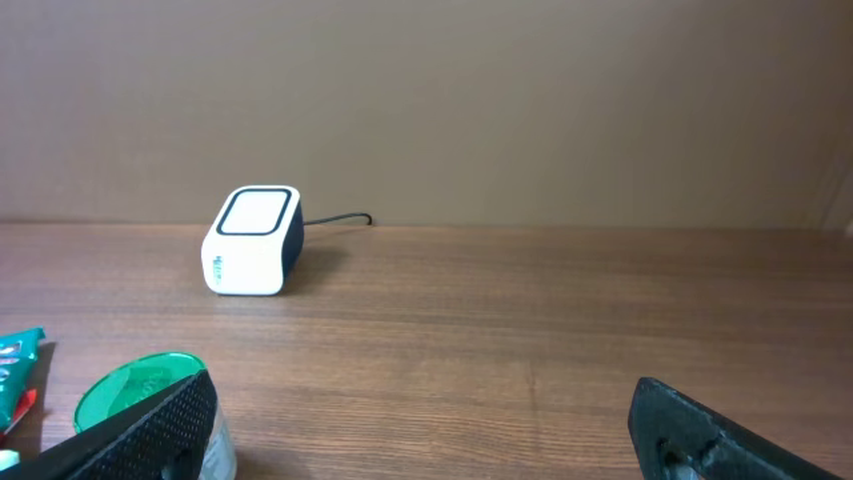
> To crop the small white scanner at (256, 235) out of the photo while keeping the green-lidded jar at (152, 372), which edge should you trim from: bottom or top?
top
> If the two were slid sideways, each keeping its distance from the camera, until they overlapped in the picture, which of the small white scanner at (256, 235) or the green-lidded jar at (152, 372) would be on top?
the green-lidded jar
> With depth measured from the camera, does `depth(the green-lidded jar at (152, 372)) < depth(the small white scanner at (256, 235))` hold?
yes
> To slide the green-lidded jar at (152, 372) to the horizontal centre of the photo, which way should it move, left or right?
right
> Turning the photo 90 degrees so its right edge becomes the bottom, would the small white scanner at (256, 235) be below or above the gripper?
above
